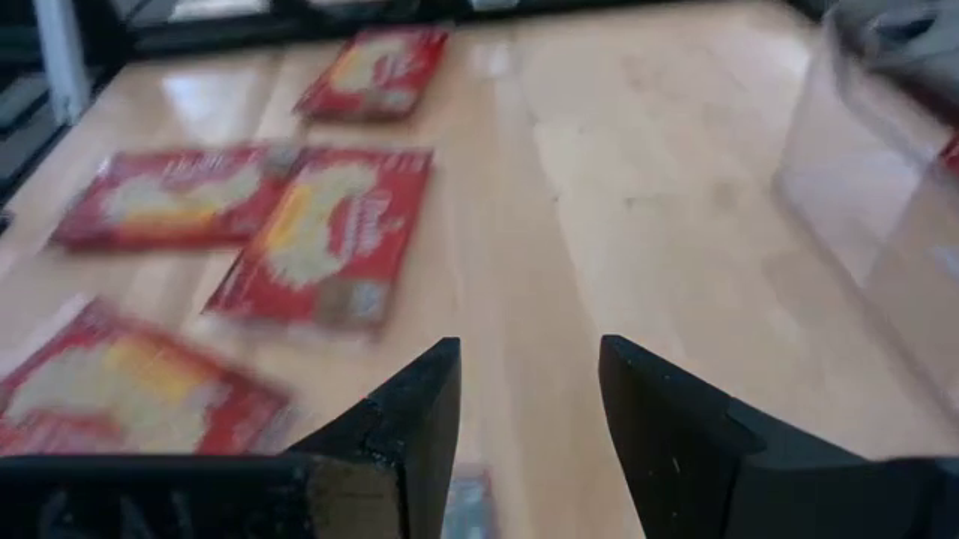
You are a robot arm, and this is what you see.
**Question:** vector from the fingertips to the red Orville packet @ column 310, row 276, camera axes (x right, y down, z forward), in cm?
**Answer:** [-11.0, -1.6, 17.3]

